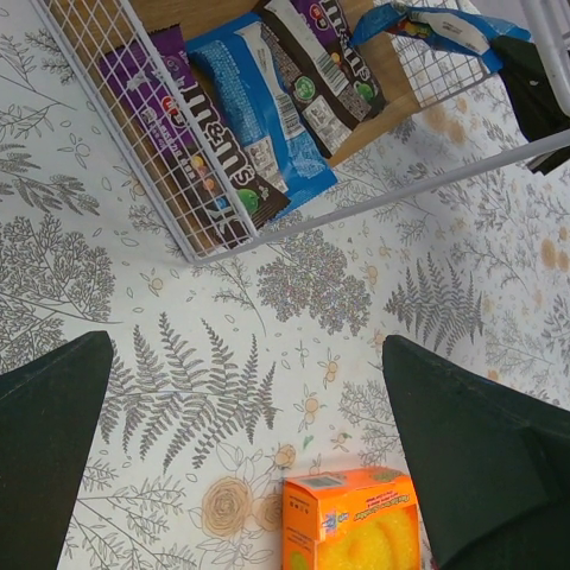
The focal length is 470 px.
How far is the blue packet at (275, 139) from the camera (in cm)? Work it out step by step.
True size: about 13.3 cm
Edges: (219, 27), (306, 200)
Size in pixels = sqrt((306 - 219)^2 + (200 - 27)^2) = 194 px
Depth = focal length * true size / size in pixels = 470 * 13.3 / 194 = 32.2 cm
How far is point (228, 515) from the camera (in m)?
0.32
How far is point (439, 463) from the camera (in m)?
0.10
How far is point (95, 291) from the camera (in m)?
0.28
